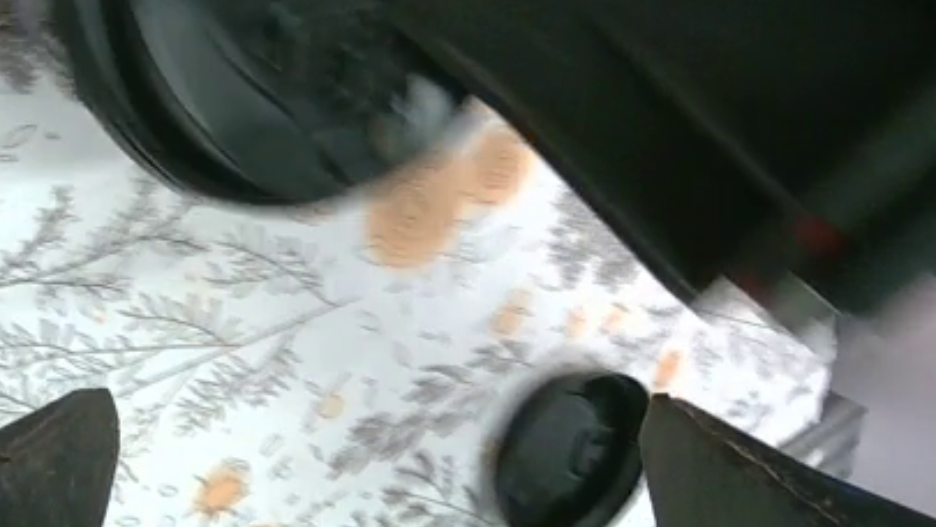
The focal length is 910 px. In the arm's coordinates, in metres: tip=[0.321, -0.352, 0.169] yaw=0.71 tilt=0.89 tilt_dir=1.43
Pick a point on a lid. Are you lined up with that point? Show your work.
Lid: at (569, 465)
Where the gripper would land if it went straight down: (47, 248)
Offset right in the image ≈ 0.228 m
Offset up in the image ≈ -0.146 m
Image right, in the arm's axes = (cos(yaw), sin(yaw)) = (cos(0.71), sin(0.71)) = (0.758, 0.652)
Image up, in the arm's axes = (-sin(yaw), cos(yaw)) = (-0.652, 0.758)
Move = offset right * image right + offset up * image up = 0.228 * (0.758, 0.652) + (-0.146) * (-0.652, 0.758) = (0.268, 0.038) m
Target = tip + move = (0.321, -0.352) + (0.268, 0.038) = (0.589, -0.314) m
Distance to move = sqrt(0.268^2 + 0.038^2) = 0.271 m
Lined up (within 0.02 m)? 0.271 >= 0.02, so no
